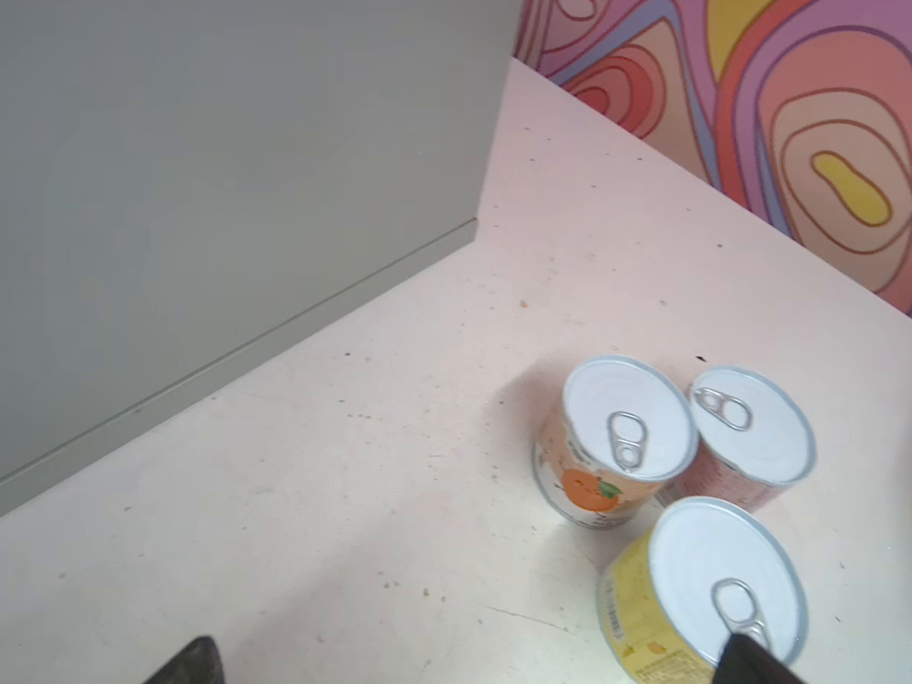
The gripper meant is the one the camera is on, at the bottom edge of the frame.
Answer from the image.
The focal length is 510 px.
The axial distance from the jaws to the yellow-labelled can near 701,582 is ten centimetres.
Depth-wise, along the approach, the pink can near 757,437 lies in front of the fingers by eighteen centimetres.
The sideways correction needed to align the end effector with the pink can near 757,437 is sixteen centimetres right.
